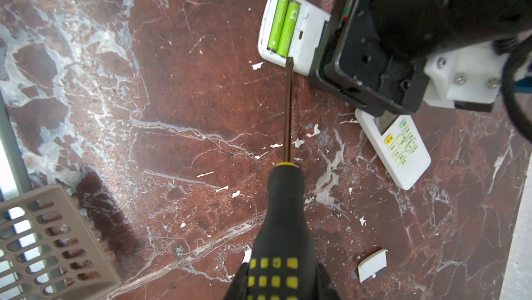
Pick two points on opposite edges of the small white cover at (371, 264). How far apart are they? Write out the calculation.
Real size ≈ 5.0 cm
Edges: (358, 275), (386, 254)
Apparent size = √((386 − 358)² + (275 − 254)²) = 35 px
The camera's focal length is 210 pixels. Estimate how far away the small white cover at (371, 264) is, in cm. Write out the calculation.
Depth = focal length × real size / apparent size = 210 × 5.0 / 35 = 30.0 cm
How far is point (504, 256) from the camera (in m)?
0.445
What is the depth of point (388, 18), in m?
0.106
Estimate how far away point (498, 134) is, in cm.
35.1
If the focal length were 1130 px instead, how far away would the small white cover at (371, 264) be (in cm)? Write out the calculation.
Depth = focal length × real size / apparent size = 1130 × 5.0 / 35 = 161.4 cm
